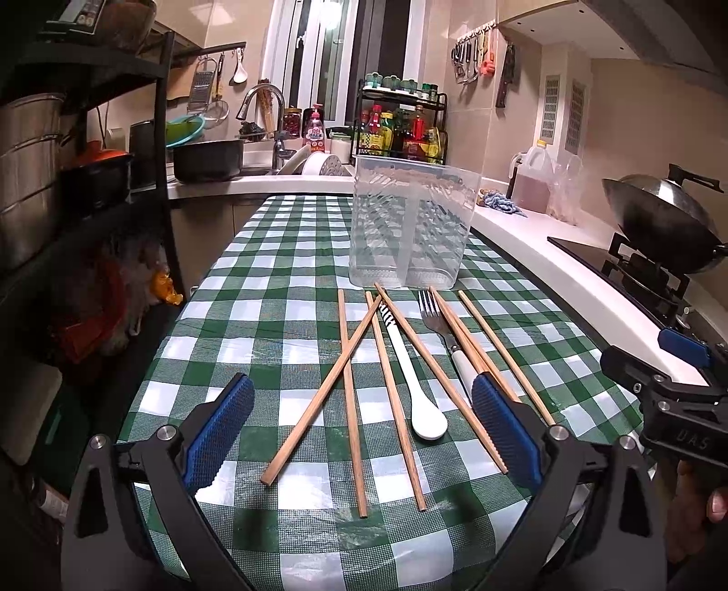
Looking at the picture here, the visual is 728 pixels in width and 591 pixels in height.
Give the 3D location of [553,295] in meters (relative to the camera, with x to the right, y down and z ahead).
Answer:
(0.287, 0.000, 0.357)

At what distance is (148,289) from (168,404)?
778 millimetres

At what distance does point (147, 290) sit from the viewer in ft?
2.295

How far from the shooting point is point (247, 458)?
0.469 ft

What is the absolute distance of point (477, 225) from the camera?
0.566 m

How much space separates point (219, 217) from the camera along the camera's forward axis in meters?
0.727

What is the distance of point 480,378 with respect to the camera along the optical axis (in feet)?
0.354

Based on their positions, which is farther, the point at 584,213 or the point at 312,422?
the point at 584,213

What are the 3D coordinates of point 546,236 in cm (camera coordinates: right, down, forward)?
(38.8, -12.7, 49.8)

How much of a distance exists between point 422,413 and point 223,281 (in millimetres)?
278

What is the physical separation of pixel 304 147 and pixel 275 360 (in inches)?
35.34

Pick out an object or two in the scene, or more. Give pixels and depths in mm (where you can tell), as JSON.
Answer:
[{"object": "green-and-white checked tablecloth", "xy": [273, 282], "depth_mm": 328}, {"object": "loose wooden chopsticks", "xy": [348, 400], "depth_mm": 192}, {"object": "clear plastic two-compartment utensil holder", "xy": [410, 223]}, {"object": "white handle", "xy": [462, 367], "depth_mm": 223}, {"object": "white ceramic spoon", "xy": [417, 391], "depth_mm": 200}]

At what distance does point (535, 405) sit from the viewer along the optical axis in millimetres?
196

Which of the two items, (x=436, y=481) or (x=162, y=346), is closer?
(x=436, y=481)

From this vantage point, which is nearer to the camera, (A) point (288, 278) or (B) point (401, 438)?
(B) point (401, 438)

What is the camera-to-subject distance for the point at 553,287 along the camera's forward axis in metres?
0.355

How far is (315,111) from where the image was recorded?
3.406ft

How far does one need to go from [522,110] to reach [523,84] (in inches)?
4.44
